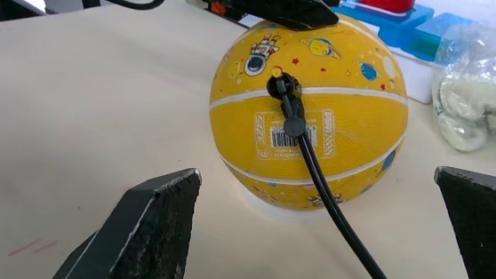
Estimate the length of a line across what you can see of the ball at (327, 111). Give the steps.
True size ≈ 15.3 cm
Endpoints: (211, 121), (406, 105)
Size in the image = √((406 - 211)² + (121 - 105)²) = 196 px
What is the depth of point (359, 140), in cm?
24.5
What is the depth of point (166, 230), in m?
0.08
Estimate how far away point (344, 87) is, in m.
0.24
